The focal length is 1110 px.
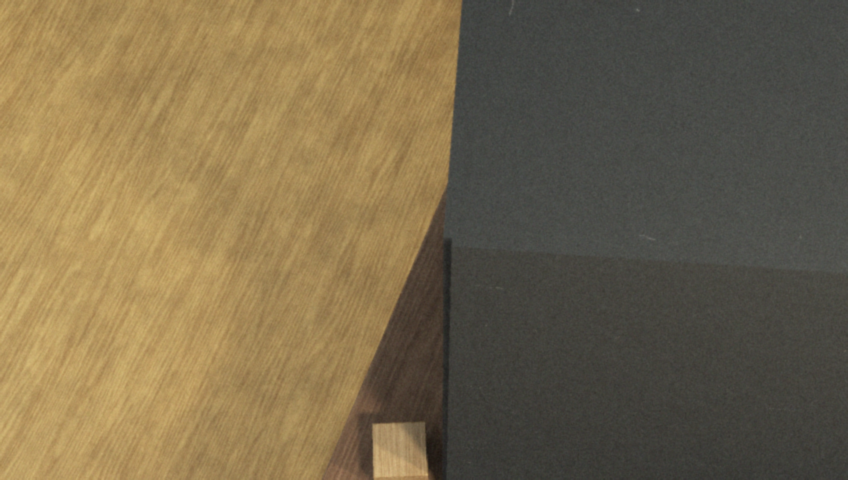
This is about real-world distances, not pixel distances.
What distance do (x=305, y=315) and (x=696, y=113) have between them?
1361mm

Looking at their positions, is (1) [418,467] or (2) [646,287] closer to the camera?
(2) [646,287]

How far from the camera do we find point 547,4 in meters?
0.510

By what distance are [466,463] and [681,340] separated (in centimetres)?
37.5

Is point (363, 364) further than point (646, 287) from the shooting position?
Yes

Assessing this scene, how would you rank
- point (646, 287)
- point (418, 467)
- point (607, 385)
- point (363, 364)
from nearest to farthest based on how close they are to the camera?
1. point (646, 287)
2. point (607, 385)
3. point (418, 467)
4. point (363, 364)

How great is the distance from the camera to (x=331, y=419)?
1736 mm

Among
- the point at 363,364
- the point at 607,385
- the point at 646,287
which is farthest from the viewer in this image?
the point at 363,364

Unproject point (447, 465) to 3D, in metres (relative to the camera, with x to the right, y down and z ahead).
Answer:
(0.019, 0.184, 0.911)

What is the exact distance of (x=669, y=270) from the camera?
47.1 cm

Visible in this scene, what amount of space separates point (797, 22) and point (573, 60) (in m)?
0.104

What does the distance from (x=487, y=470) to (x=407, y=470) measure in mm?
103

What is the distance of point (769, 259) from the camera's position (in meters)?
0.461

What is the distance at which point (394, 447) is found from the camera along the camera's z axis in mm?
1001

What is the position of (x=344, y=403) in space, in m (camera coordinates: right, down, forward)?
(-0.125, 0.256, 1.745)

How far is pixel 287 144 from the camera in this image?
1918mm

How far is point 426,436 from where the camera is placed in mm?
1006

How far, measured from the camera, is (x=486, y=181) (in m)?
0.477

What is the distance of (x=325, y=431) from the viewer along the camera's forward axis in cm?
172.9

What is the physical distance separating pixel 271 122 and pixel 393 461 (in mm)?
1048

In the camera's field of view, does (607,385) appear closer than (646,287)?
No

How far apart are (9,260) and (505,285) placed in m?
1.523

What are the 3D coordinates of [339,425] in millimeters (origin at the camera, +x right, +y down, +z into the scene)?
(-131, 288, 1732)
